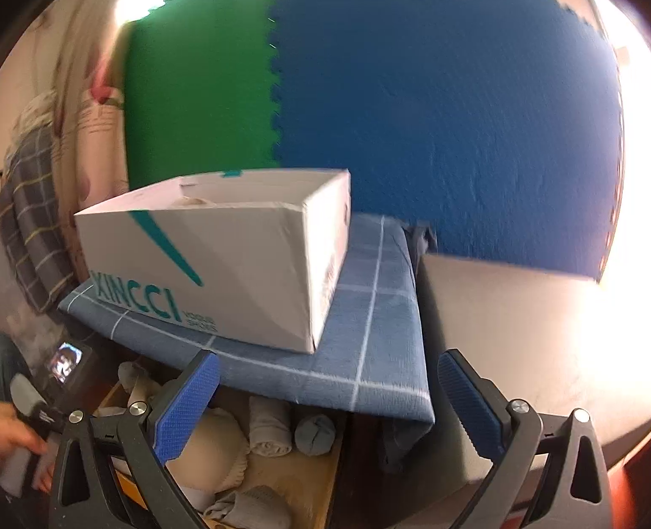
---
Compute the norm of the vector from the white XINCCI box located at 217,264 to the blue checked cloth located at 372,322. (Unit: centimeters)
14.3
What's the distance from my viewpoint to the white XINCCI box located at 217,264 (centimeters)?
16.9
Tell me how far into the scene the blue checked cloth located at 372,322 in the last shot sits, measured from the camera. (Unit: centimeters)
23.0
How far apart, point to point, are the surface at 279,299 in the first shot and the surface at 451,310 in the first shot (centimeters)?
22.9
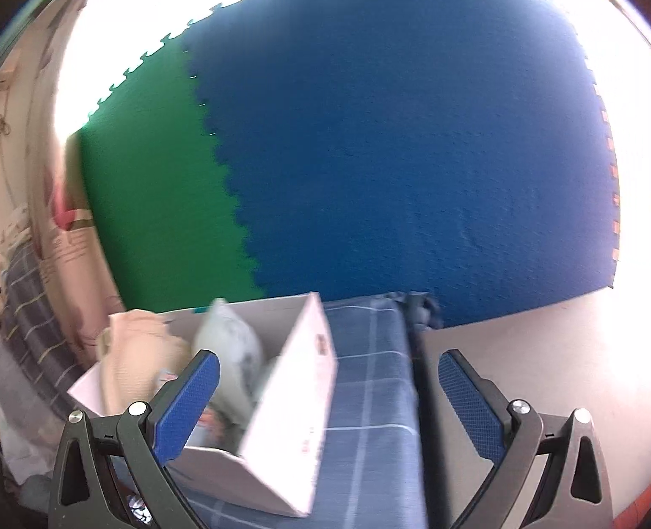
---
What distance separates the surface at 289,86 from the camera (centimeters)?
42.1
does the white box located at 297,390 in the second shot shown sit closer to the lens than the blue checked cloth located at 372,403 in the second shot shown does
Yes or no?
Yes
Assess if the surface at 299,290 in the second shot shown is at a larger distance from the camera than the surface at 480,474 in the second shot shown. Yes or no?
Yes
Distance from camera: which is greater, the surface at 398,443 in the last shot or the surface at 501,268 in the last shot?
surface at 501,268 in the last shot
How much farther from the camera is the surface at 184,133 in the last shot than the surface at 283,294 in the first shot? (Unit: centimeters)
30.9
